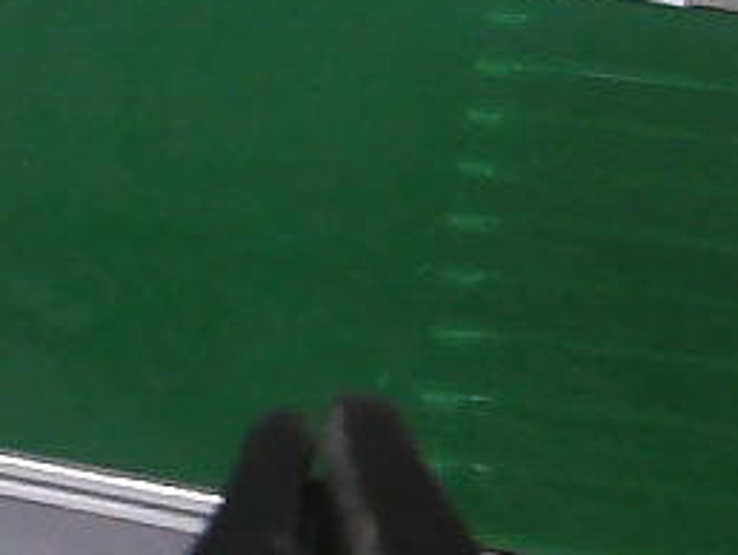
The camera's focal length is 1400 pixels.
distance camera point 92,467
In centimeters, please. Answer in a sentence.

Seen from the camera, point 92,467 lies at a depth of 28.9 cm.

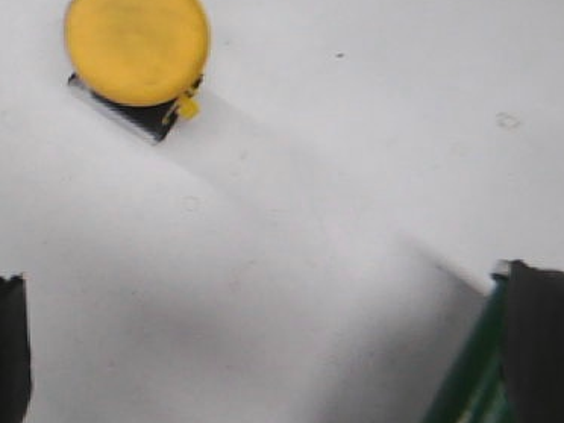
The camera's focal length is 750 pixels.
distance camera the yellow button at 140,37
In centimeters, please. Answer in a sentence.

Seen from the camera, the yellow button at 140,37 lies at a depth of 19.0 cm.

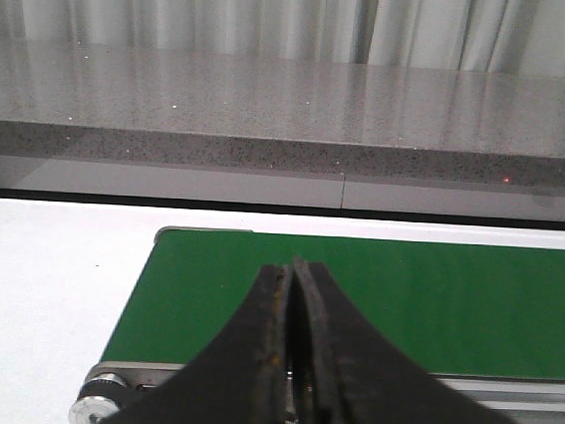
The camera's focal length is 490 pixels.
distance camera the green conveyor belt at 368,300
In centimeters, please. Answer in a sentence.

Seen from the camera, the green conveyor belt at 368,300 lies at a depth of 33.7 cm.

